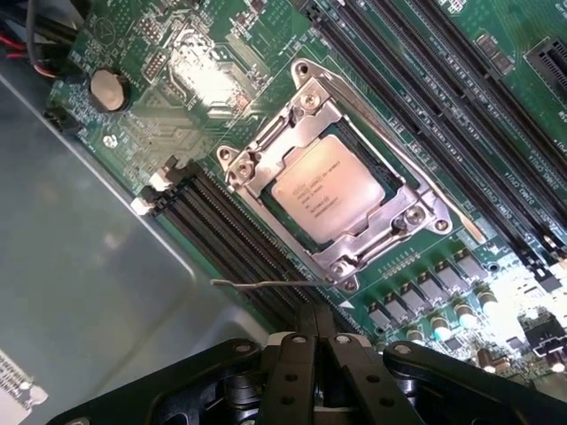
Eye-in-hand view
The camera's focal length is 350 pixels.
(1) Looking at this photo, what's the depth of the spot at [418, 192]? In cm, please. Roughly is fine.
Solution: about 16 cm
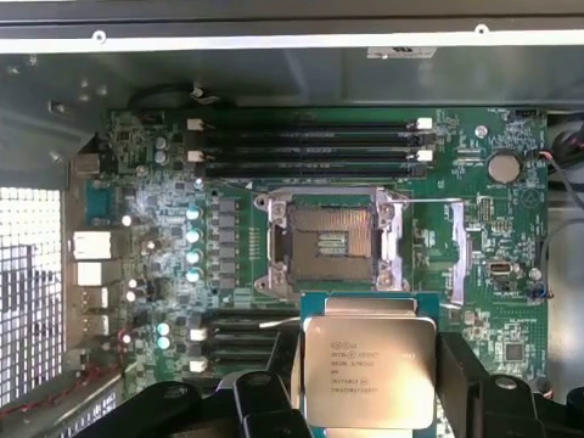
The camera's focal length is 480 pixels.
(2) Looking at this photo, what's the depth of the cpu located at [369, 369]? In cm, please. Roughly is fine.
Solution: about 14 cm
